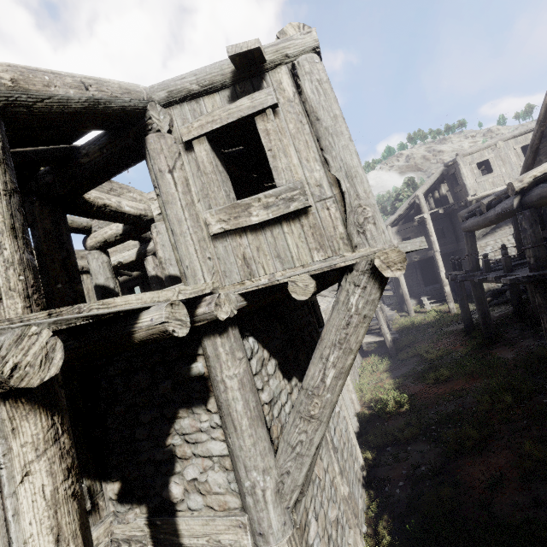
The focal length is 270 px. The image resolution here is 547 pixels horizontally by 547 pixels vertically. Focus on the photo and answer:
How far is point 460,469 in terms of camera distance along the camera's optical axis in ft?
21.0

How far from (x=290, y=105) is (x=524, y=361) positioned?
11511 mm

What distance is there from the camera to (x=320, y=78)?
3.10 meters

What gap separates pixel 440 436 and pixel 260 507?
23.0 feet

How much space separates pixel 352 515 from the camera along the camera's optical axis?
5.42 m

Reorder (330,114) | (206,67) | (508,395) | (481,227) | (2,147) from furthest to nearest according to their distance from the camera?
1. (481,227)
2. (508,395)
3. (206,67)
4. (330,114)
5. (2,147)

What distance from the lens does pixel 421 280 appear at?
80.2 feet

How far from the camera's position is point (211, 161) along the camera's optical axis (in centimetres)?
358

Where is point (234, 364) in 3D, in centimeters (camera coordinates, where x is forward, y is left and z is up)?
(342, 49, -114)

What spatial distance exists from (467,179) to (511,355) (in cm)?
1203

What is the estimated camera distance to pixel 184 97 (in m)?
3.71

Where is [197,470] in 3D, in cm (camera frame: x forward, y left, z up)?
(355, 99, -256)

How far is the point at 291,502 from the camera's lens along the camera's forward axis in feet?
10.9

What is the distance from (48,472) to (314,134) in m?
3.62

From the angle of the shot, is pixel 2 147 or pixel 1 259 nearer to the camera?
pixel 1 259

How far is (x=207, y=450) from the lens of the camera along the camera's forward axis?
355 cm

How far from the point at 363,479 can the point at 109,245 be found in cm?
937

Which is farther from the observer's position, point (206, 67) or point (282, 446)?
point (206, 67)

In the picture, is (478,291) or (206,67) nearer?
(206,67)

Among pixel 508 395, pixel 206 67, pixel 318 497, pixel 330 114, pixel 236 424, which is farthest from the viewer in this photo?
pixel 508 395

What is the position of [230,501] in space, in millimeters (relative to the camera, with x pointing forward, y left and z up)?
(3430, 541, -2856)

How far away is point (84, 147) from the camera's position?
3994 millimetres

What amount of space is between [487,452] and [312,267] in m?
7.13
